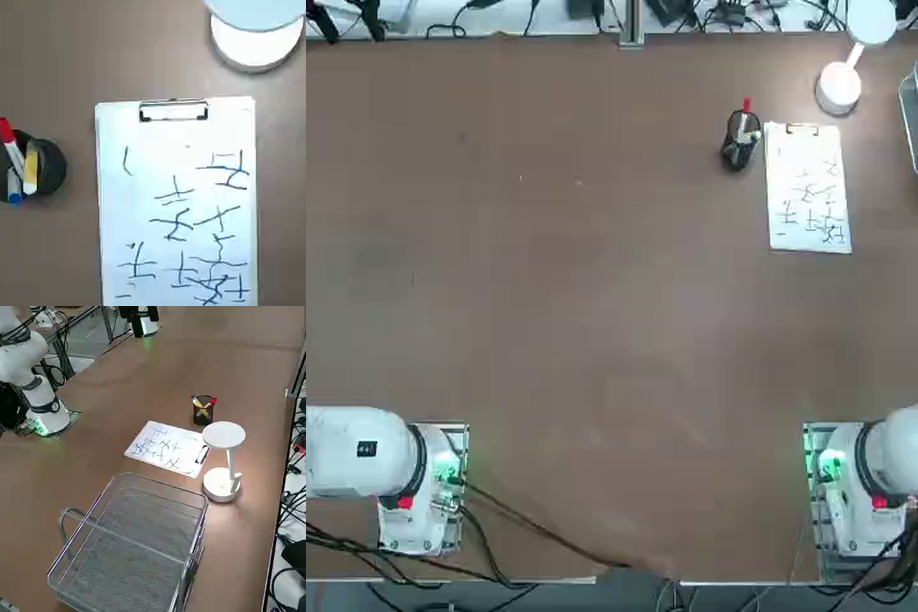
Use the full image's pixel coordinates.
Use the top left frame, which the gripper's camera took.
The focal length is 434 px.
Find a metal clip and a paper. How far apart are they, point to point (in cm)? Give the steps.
Metal clip: pixel (174, 109), depth ~ 59.6 cm
Paper: pixel (179, 211), depth ~ 60.9 cm
Gap across the image ~ 14.0 cm
Depth gap = 60.9 - 59.6 = 1.3 cm
Straight-line distance = sqrt(gap across the image**2 + depth gap**2) = sqrt(14.0**2 + 1.3**2) = 14.1 cm
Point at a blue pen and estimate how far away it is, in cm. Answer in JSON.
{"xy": [15, 191], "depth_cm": 50.6}
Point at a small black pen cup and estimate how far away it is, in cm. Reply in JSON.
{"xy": [19, 167], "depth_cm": 53.3}
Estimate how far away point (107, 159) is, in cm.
61.1
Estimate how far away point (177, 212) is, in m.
0.610
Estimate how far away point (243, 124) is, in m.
0.591
